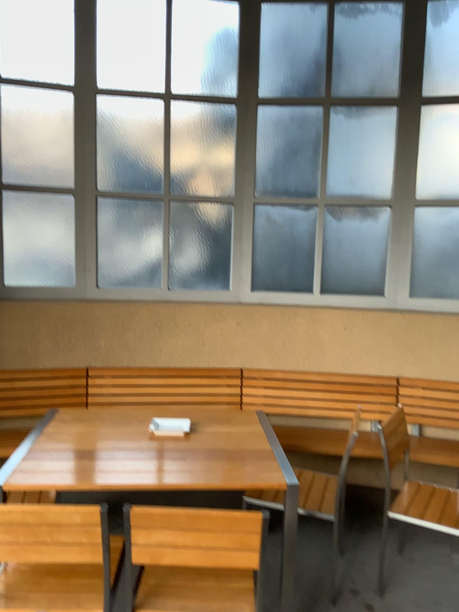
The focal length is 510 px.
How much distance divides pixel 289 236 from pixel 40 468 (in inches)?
95.4

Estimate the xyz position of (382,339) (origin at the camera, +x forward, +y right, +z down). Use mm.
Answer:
(3590, 1092, 285)

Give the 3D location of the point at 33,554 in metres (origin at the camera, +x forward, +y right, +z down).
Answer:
(1.63, -0.63, 0.82)

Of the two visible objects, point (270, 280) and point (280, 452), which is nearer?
point (280, 452)

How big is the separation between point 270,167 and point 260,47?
2.75ft

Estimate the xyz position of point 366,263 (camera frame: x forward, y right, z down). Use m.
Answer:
(3.71, 1.01, -0.27)

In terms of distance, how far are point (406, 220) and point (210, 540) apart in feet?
9.03

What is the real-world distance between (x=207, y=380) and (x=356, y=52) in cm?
254

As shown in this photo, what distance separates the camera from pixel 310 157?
12.1 ft

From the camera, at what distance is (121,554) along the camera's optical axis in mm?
1890

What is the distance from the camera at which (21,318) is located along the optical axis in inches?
135

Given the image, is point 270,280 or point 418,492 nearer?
point 418,492

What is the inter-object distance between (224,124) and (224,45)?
54cm

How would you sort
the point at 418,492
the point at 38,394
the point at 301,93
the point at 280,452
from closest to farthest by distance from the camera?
the point at 280,452 < the point at 418,492 < the point at 38,394 < the point at 301,93

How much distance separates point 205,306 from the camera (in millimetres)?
3652

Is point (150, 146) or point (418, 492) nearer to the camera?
point (418, 492)

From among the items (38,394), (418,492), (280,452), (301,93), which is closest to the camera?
(280,452)

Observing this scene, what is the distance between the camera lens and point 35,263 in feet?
11.7

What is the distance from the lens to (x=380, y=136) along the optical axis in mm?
3613

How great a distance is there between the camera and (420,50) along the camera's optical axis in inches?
137

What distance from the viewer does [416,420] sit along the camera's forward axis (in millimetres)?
3463

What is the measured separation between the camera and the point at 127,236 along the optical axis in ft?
12.1

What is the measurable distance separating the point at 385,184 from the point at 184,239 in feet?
4.95
